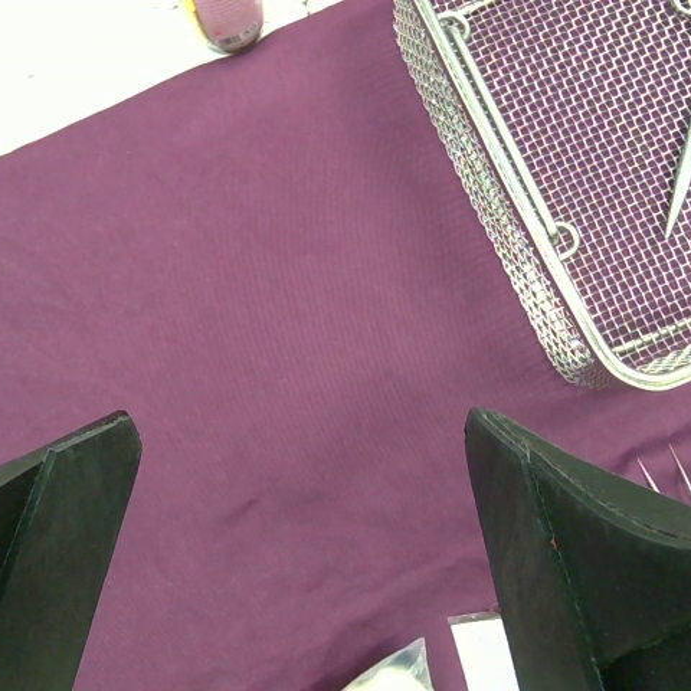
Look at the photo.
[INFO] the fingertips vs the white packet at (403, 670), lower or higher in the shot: higher
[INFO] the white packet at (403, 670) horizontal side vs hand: right
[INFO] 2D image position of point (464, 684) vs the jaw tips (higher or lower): lower
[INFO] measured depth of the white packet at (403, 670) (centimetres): 25.3
